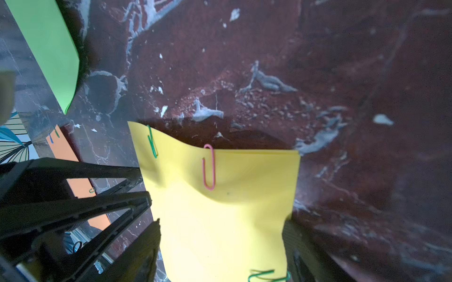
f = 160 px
**Question:** Which direction, right or left in the image, do you nudge the pink clip at pixel (207, 145) to move it nearer the lime green document at pixel (38, 17)?
**Answer:** Left

**Question:** Should a gripper that must stay clear of the lime green document at pixel (38, 17) avoid moving right from the green paperclip at pixel (270, 271), as seen by the camera?
**Answer:** No

**Question:** If your eyes travel down the frame, which of the pink clip at pixel (207, 145) or the lime green document at pixel (38, 17) is the final one they meet?
**Answer:** The pink clip

**Question:** If the rule is 'grab the lime green document at pixel (38, 17) unless it is closer to the camera than the green paperclip at pixel (270, 271)', should the lime green document at pixel (38, 17) be grabbed?
**Answer:** Yes

